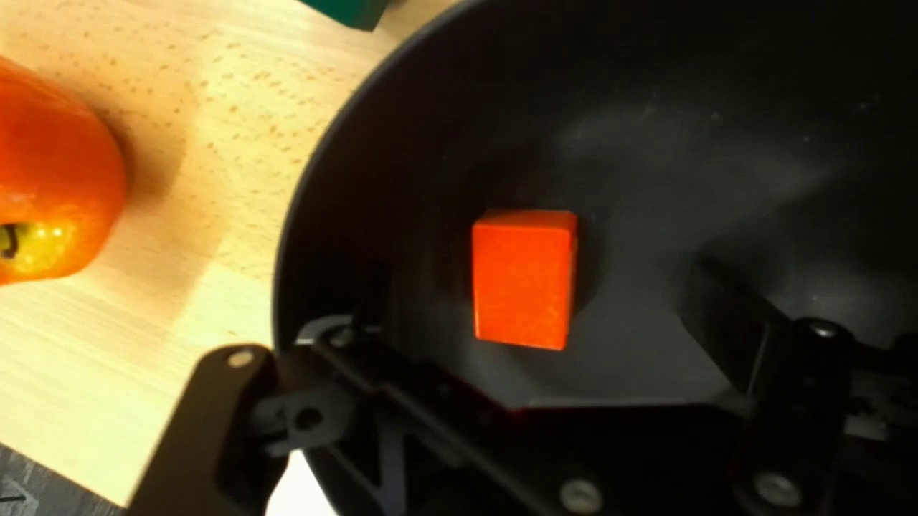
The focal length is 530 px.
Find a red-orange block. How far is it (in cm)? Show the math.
Pixel: (522, 279)
Edge pixels: (524, 209), (524, 346)
Size in pixels = 346 − 209 = 137 px
Real size ≈ 4.2 cm
Depth = focal length × real size ÷ size in pixels = 530 × 4.2 ÷ 137 = 16.2 cm
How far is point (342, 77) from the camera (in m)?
0.176
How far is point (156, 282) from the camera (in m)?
0.233
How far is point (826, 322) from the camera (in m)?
0.119
